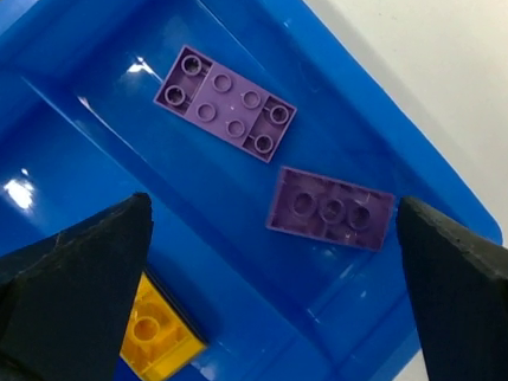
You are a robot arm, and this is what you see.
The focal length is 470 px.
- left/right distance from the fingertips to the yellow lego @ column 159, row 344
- left 58 millimeters
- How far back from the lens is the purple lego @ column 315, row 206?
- 234 millimeters
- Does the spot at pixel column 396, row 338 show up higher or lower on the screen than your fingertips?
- lower
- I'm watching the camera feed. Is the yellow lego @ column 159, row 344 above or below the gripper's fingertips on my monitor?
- below
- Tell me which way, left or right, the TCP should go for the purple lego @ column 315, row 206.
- right
